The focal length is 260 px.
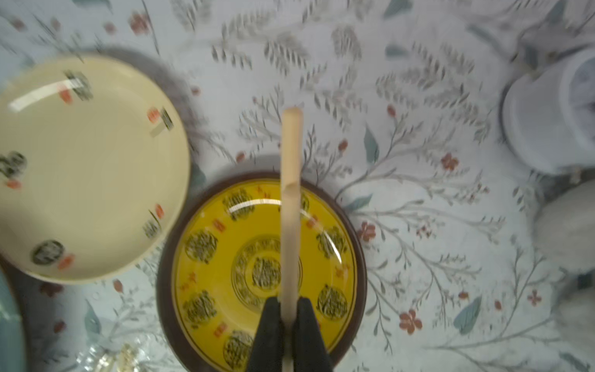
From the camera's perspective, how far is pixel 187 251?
7.77 inches

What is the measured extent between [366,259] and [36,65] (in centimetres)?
30.4

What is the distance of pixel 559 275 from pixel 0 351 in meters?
0.435

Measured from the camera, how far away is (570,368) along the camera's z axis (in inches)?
9.36

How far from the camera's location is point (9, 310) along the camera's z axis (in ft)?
0.558

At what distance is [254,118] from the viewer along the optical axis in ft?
0.692

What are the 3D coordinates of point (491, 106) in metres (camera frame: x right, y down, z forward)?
(0.172, -0.066, 0.231)

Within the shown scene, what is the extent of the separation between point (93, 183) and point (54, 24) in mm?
126

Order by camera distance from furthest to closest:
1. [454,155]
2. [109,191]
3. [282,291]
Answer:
[454,155], [109,191], [282,291]

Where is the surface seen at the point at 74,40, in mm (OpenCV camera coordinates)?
(-182, -110, 196)

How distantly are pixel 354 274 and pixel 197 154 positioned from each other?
152 millimetres

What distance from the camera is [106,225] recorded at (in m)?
0.195

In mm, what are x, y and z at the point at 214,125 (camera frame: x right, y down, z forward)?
(-68, -46, 207)

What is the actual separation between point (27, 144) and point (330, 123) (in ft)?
0.774

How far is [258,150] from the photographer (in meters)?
0.211

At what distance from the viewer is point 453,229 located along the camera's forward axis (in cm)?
22.8

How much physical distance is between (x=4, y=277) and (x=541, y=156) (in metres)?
0.397

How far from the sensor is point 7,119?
0.180m

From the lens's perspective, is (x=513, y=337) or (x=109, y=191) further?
(x=513, y=337)

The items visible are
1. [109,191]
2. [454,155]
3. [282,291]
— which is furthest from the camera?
[454,155]

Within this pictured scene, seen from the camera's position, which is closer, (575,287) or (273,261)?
(273,261)

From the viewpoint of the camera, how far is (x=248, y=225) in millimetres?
207
